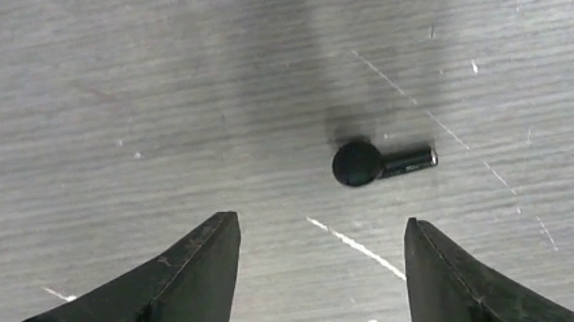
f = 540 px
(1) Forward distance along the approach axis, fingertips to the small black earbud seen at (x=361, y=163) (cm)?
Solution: 2 centimeters
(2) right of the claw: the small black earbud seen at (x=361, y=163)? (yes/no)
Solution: yes
